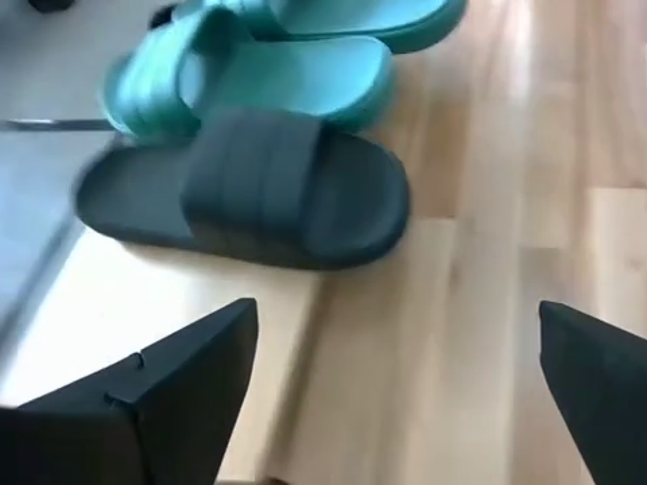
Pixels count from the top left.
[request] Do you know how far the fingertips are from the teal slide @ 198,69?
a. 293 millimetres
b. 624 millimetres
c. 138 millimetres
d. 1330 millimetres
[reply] a. 293 millimetres
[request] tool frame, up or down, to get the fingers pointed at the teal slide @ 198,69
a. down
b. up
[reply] b. up
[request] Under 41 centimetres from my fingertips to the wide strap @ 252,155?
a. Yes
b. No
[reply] a. Yes
